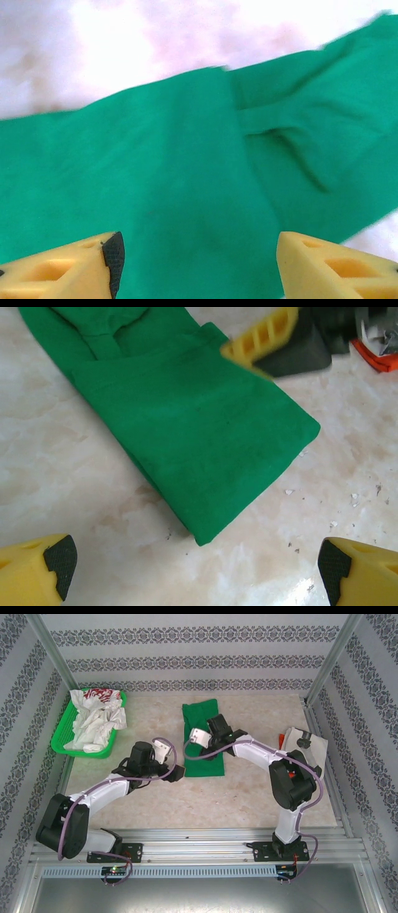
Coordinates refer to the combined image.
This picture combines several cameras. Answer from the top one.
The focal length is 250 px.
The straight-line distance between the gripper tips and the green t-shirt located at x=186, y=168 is 84mm.
